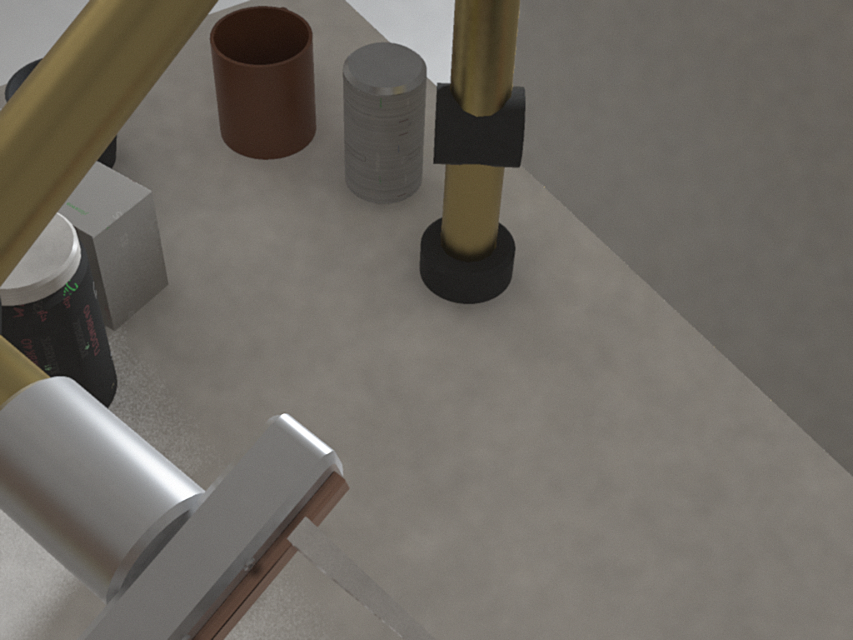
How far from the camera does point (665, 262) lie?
1.426 meters

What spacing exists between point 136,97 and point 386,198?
0.505m

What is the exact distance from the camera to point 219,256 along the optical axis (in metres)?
0.994

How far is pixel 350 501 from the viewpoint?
84.5 cm

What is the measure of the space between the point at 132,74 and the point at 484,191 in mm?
406

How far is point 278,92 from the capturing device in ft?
3.351

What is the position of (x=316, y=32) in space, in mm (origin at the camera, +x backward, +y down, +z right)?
(-1196, -278, -107)

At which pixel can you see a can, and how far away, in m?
(384, 122), 0.969 m

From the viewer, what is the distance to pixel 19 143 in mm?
503

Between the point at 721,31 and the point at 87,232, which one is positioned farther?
the point at 721,31

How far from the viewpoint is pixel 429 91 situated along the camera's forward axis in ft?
3.748

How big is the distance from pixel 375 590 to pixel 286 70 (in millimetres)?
655

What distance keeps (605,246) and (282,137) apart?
289 millimetres

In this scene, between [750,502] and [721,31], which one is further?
[721,31]

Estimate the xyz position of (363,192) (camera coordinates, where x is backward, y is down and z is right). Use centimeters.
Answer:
(-103.2, -10.6, -5.2)

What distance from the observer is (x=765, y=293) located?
129.9 cm

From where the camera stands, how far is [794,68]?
1.133m
